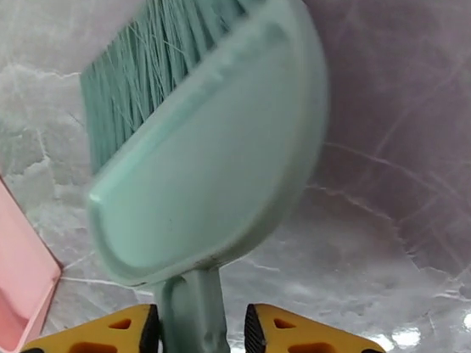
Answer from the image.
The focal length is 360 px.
The dustpan at (x=7, y=271) lies roughly 9.5 in from the fingertips.
